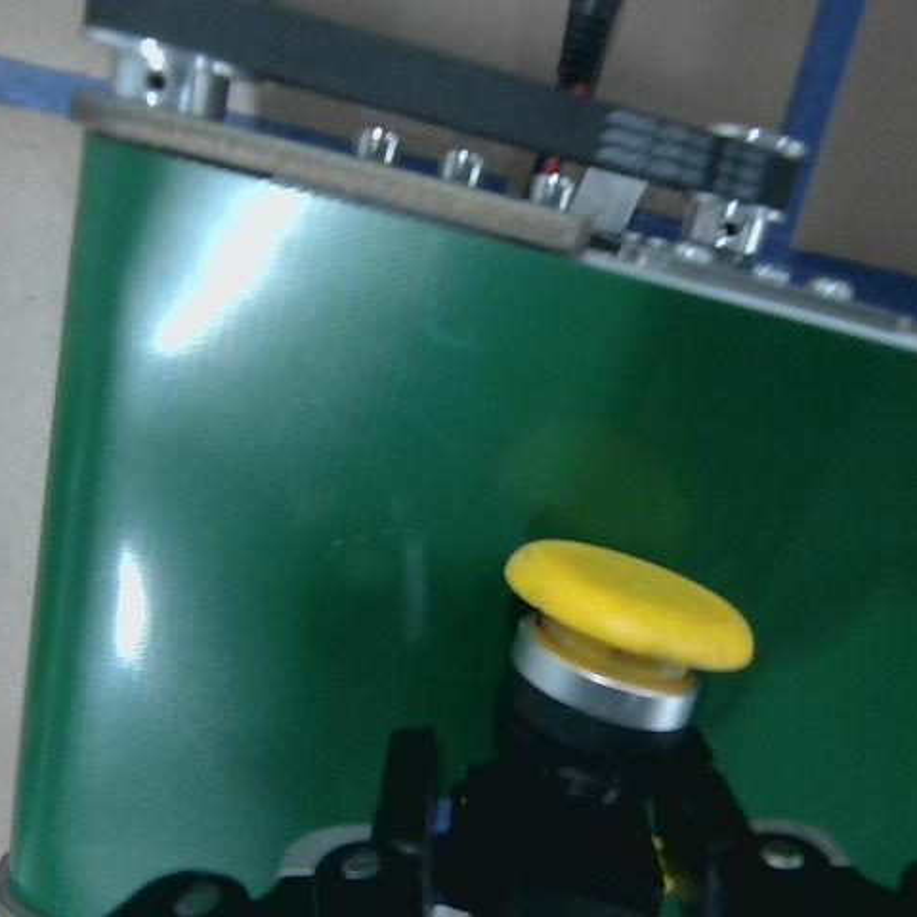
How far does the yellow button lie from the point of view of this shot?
The camera is 5.4 inches from the yellow button.

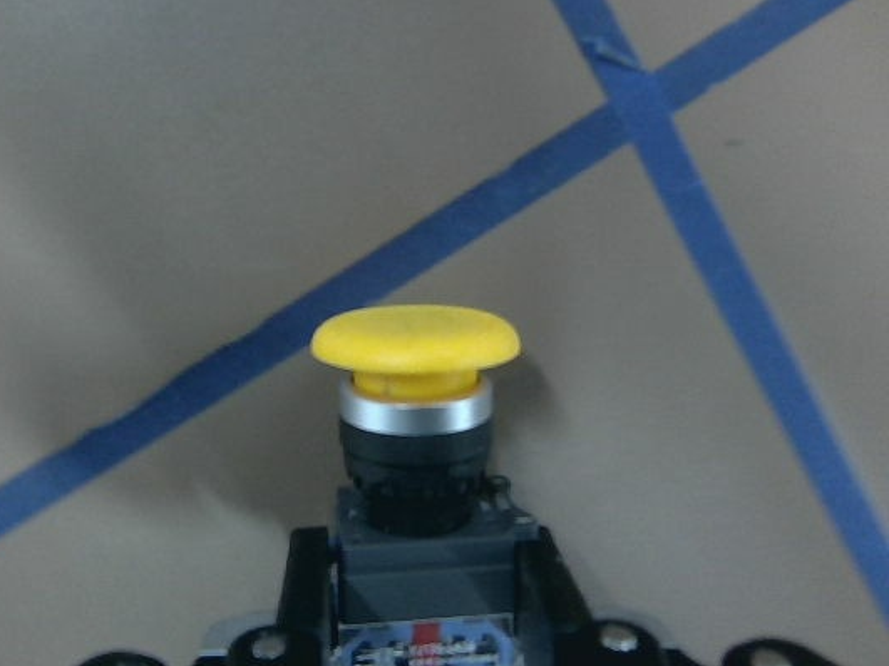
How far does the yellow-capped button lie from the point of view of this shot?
The camera is 5.6 inches from the yellow-capped button.

